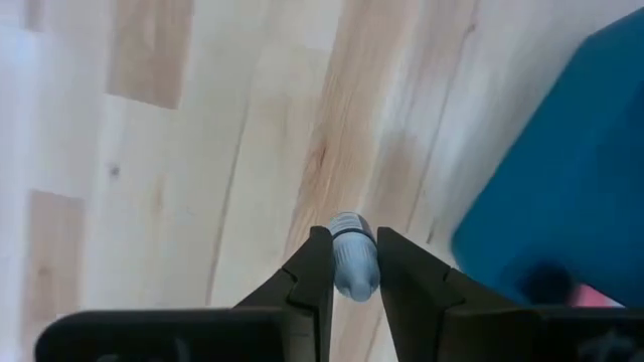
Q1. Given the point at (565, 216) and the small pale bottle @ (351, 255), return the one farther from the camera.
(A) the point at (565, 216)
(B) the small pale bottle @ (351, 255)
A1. (A) the point at (565, 216)

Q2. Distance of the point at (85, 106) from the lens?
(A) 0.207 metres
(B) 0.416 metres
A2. (A) 0.207 metres

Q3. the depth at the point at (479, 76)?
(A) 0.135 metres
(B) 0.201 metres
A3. (B) 0.201 metres

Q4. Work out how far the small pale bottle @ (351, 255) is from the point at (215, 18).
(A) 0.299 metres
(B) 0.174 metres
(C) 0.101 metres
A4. (B) 0.174 metres

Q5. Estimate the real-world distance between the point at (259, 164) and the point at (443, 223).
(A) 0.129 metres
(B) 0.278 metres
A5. (A) 0.129 metres

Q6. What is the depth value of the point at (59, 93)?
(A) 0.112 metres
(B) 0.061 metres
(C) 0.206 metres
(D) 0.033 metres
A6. (C) 0.206 metres

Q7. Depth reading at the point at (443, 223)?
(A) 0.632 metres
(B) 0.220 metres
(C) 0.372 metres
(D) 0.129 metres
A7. (B) 0.220 metres

